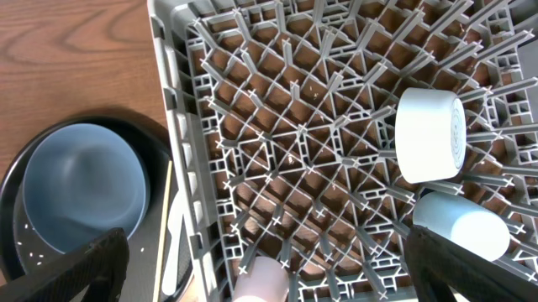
Prompt: Camera view: the rack seen at (308, 158) left or right of the gripper? Answer in JSON.
Response: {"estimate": "right"}

Prompt: if the hand moves 9 inches straight ahead, does it still fall short of the rack seen at (308, 158)
Answer in JSON.
Response: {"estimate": true}

